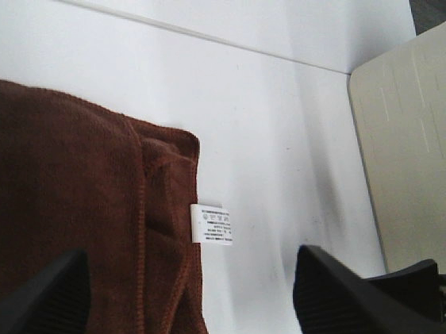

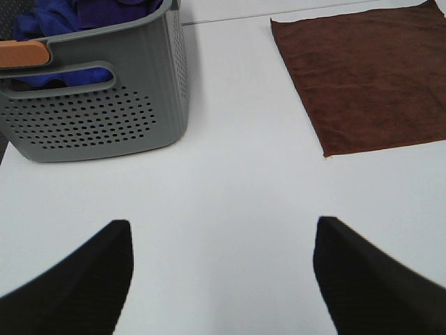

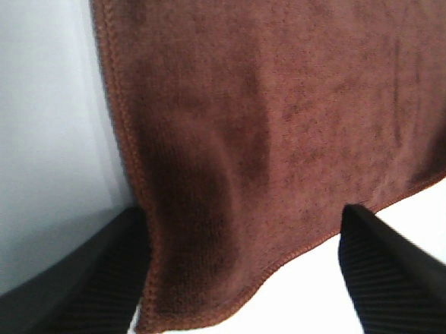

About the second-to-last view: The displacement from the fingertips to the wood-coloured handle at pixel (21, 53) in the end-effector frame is 18.4 cm to the left, 4.4 cm up and 23.7 cm forward.
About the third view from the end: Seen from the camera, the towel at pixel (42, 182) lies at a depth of 19.7 cm.
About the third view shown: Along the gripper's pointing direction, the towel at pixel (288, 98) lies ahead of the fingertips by 6.0 cm.
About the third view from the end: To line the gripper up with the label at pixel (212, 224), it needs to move 1.6 cm to the right.
